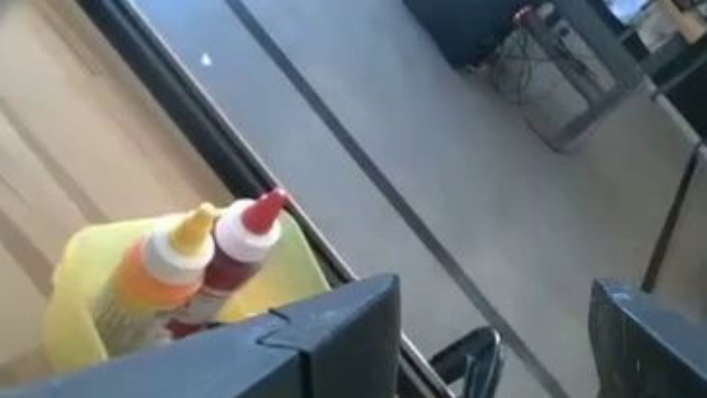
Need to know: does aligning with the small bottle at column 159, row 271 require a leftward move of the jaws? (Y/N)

Y

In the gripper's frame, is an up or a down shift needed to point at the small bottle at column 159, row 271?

down

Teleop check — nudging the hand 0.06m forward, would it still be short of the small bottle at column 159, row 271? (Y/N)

Y

